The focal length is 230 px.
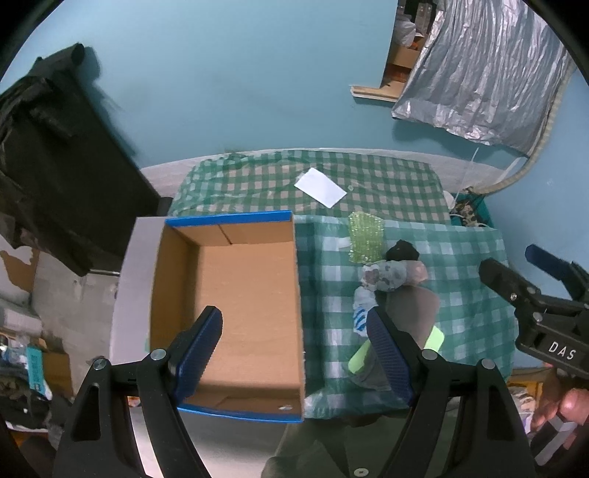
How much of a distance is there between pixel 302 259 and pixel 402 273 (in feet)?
0.601

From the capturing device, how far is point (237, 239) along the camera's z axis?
1.369 feet

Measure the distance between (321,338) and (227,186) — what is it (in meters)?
0.755

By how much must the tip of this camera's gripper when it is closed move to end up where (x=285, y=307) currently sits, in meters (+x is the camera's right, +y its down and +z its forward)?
(-0.013, 0.070, 0.255)

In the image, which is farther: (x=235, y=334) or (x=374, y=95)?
(x=374, y=95)

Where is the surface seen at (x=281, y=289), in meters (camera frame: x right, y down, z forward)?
(-0.022, 0.075, 0.399)

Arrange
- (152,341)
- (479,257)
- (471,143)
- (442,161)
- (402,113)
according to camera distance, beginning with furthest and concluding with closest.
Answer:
(442,161)
(471,143)
(402,113)
(479,257)
(152,341)

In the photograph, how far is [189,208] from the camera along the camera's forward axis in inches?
33.37

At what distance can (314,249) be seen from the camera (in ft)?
1.404

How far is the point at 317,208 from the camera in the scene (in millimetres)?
833

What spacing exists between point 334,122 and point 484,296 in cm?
76.7

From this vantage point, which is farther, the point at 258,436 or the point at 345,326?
the point at 258,436

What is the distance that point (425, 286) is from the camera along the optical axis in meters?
0.393

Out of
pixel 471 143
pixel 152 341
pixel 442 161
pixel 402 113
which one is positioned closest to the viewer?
pixel 152 341

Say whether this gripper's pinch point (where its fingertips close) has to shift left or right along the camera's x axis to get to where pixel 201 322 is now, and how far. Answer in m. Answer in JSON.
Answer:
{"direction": "left", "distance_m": 0.041}

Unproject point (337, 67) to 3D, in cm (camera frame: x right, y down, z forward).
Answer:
(14.3, -57.7, 54.3)

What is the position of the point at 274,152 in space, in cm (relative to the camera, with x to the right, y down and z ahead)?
(-8.0, -40.8, 90.4)

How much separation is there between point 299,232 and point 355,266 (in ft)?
0.417

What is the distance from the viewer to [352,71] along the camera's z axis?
55.0 centimetres

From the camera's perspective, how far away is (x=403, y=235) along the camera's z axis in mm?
437

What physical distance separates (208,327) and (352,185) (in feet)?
2.885

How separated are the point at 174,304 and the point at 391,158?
1.006 meters

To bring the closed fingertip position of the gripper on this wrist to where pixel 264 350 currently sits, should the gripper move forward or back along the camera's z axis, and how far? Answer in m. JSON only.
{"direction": "forward", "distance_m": 0.226}

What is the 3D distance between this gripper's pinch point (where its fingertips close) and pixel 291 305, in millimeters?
265

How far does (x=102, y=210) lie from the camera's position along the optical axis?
2.200ft

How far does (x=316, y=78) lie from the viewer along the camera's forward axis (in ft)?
1.929

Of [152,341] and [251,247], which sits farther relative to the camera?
[251,247]
